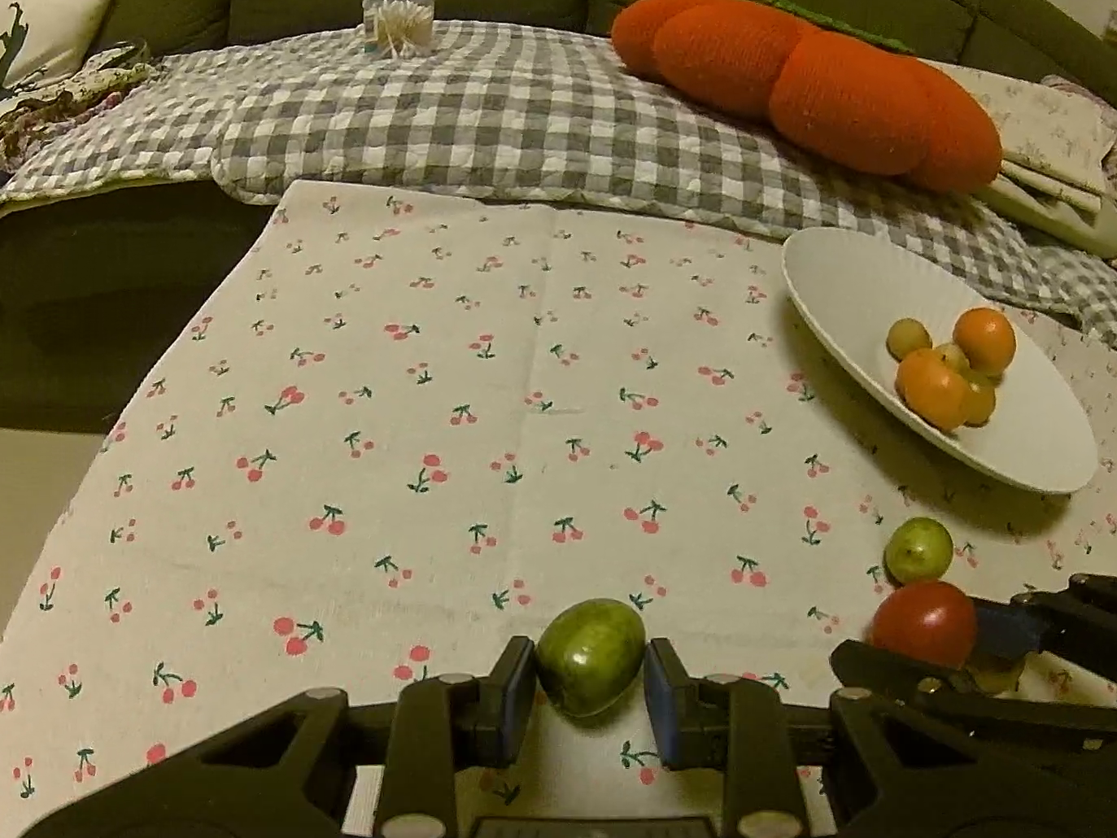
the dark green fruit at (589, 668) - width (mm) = 31
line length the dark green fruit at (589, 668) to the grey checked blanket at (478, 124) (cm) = 36.5
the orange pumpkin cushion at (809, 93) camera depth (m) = 0.327
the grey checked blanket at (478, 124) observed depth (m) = 0.342
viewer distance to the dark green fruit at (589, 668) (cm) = 14.3
